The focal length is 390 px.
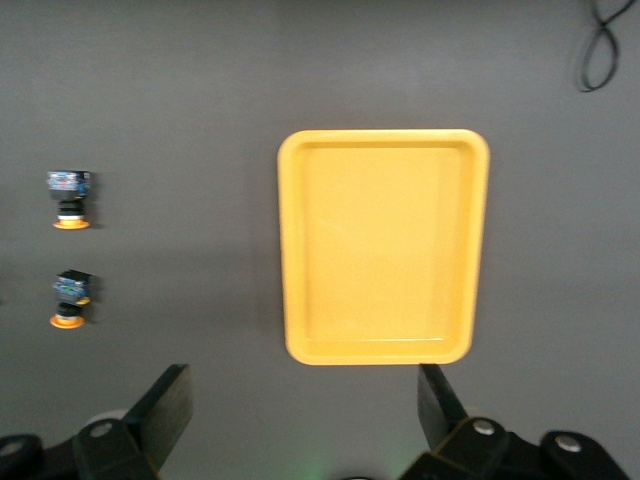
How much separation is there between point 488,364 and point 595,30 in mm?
474

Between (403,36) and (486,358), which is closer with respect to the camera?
(403,36)

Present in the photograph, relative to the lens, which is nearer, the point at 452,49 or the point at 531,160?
the point at 452,49

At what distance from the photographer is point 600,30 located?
471 mm

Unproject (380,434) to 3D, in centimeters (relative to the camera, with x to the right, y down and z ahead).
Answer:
(9.5, 31.9, 63.6)

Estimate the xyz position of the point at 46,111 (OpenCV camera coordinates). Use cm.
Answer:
(-36.7, -17.3, 50.8)

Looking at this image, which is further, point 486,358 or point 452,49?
point 486,358

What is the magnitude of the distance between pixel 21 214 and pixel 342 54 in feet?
1.640

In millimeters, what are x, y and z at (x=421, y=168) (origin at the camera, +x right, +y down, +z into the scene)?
(132, -98, 518)

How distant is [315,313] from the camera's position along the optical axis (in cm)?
57.6

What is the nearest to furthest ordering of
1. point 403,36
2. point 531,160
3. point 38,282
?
point 403,36, point 531,160, point 38,282

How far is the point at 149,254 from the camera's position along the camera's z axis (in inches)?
22.02

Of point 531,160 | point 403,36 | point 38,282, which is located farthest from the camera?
point 38,282

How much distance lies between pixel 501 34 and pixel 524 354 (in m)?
0.455

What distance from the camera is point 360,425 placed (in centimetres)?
63.2

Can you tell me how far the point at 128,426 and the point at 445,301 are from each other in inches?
20.25

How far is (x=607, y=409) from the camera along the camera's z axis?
617 millimetres

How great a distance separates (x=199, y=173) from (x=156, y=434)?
0.448 m

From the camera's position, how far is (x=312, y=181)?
52.3 cm

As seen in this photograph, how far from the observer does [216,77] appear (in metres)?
0.493

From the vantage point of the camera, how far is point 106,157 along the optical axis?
1.718 ft

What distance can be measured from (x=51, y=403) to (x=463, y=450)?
0.749m

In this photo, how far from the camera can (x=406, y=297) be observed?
0.568 m
